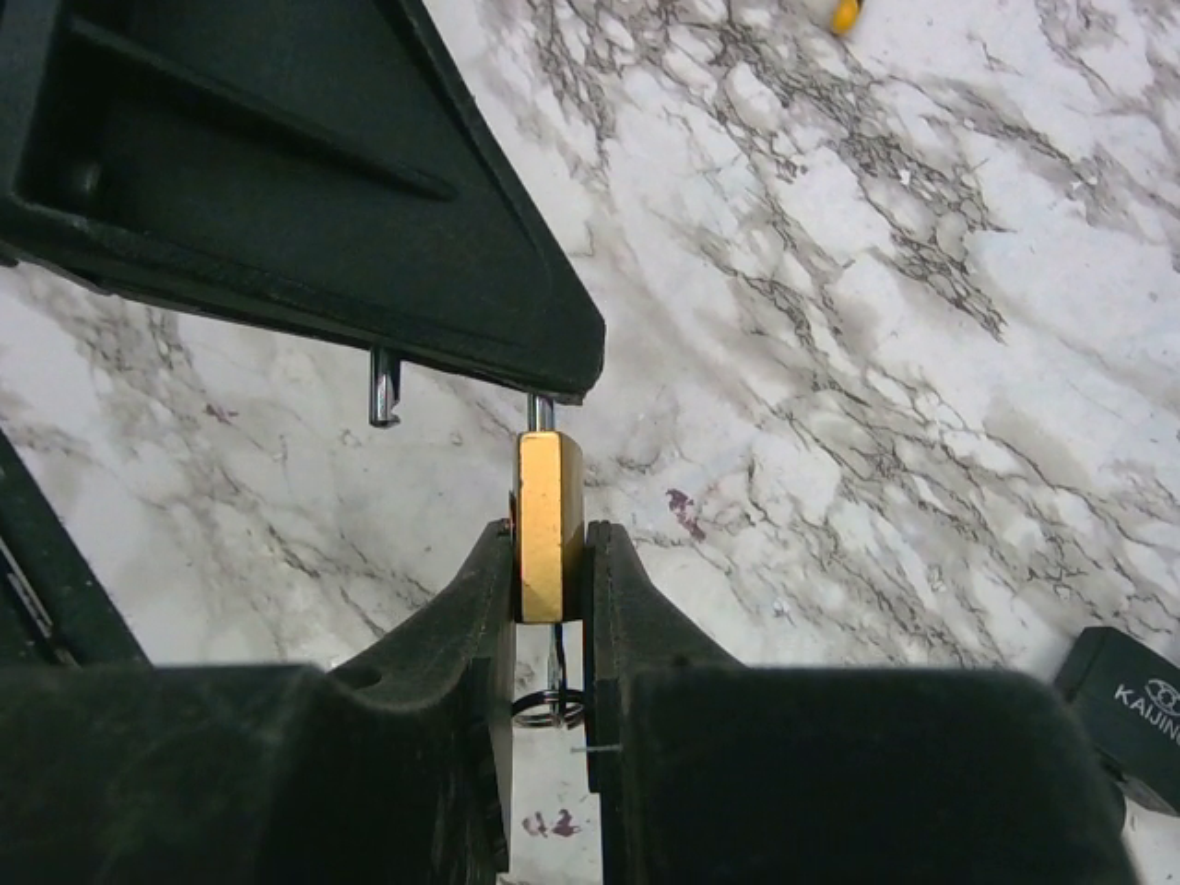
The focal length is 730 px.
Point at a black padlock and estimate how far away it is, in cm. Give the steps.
Location: (1116, 683)
Opposite edges: (1117, 631), (1117, 782)
Apparent size = 782 - 631 = 151 px
Actual size: about 5.7 cm
Distance = focal length * actual size / apparent size = 730 * 5.7 / 151 = 27.6 cm
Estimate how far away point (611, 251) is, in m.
0.33
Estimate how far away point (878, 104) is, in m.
0.36
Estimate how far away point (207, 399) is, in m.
0.31
